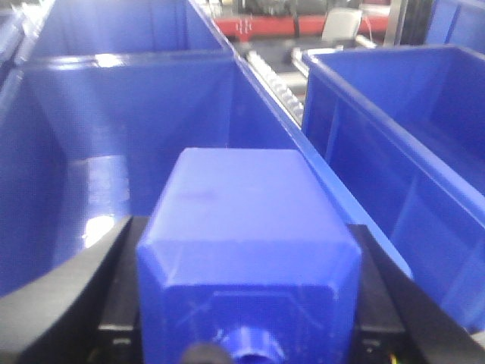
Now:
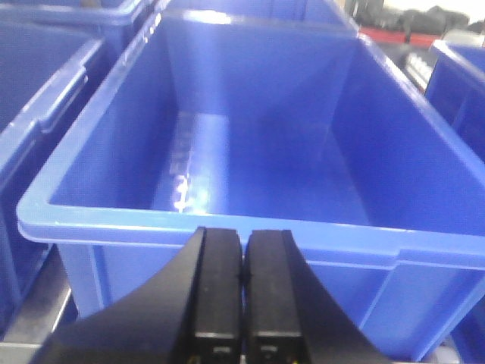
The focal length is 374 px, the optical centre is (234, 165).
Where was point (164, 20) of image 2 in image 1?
[27, 73]
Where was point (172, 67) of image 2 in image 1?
[49, 118]
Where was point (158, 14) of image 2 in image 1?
[19, 70]
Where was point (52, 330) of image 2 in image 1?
out of view
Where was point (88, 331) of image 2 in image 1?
on the gripper
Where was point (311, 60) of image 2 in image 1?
[194, 87]
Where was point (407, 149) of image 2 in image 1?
hidden
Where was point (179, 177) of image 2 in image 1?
[77, 240]
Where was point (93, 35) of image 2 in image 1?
out of view
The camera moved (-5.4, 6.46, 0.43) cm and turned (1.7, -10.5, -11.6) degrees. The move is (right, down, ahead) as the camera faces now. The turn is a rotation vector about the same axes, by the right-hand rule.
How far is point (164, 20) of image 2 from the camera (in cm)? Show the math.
In image 1: (27, 73)
Lens distortion: small
With the camera's turn undone = (27, 73) rotated by (-1.7, 10.5, 11.6) degrees = (129, 61)
Parallax in y = 61 - 20 = 41 px
Pixels from centre = 61 - 165 = -104 px
Depth = (focal length * move down - pixels from centre * move ahead) / parallax = (374 * 6.46 - (-104) * 0.43) / 41 = (2416.04 - (-44.72)) / 41 = 2460.76 / 41 = 60.0 cm
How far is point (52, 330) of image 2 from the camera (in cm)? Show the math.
In image 1: out of view, so can't triangulate
Depth ≈ 32.8 cm
